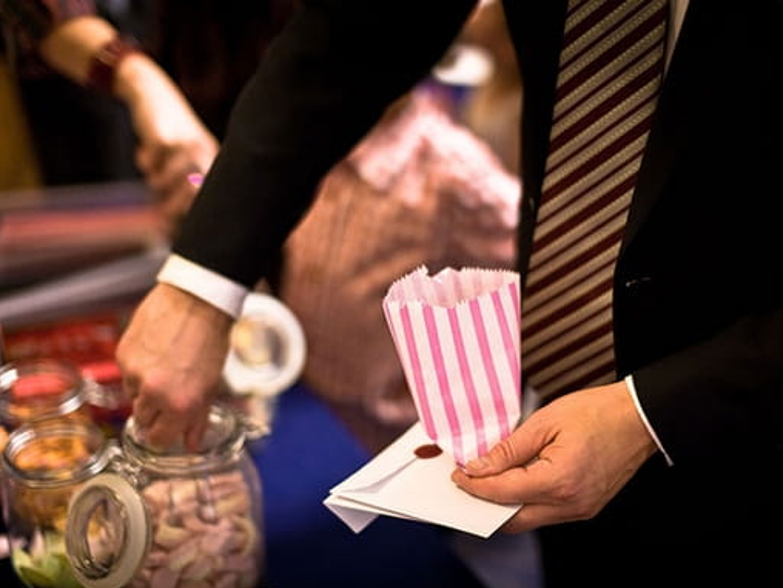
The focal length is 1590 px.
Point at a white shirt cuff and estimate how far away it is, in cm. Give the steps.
Position in the image: (204, 284)
Opposite edges: (162, 266), (242, 301)
Size in pixels = sqrt((242 - 162)**2 + (301 - 266)**2) = 87 px
True size ~ 7.6 cm
Distance from the camera = focal length * true size / size in pixels = 1590 * 7.6 / 87 = 138.9 cm
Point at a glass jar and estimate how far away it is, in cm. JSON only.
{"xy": [47, 500], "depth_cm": 129.4}
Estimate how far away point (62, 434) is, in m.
1.367
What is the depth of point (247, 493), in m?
1.331
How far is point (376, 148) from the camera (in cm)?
186.0
